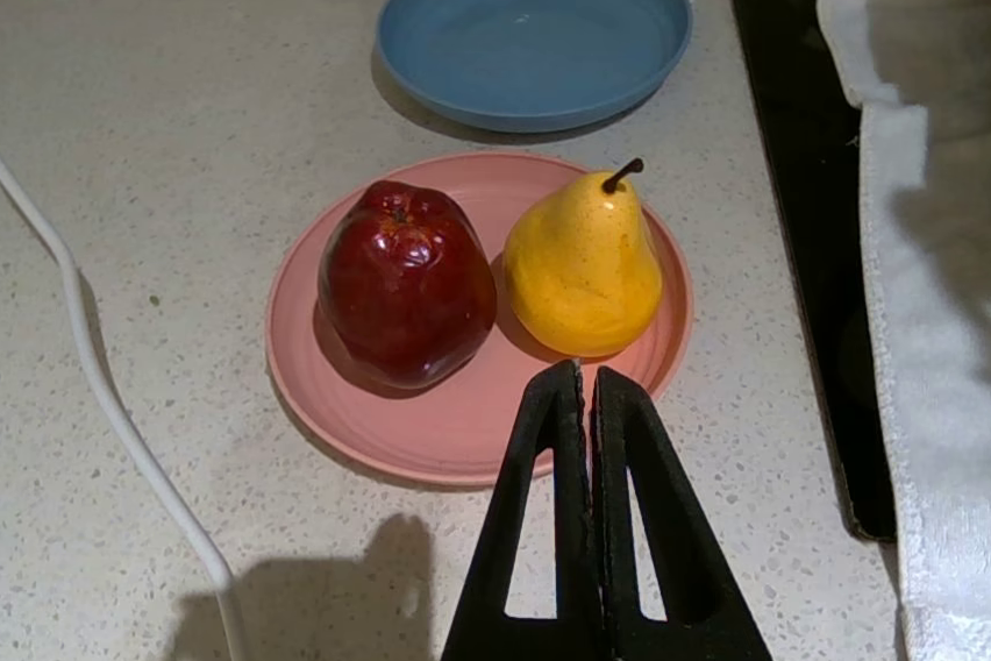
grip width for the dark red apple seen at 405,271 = 2.6 inches
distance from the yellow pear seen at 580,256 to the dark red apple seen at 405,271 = 2.7 inches
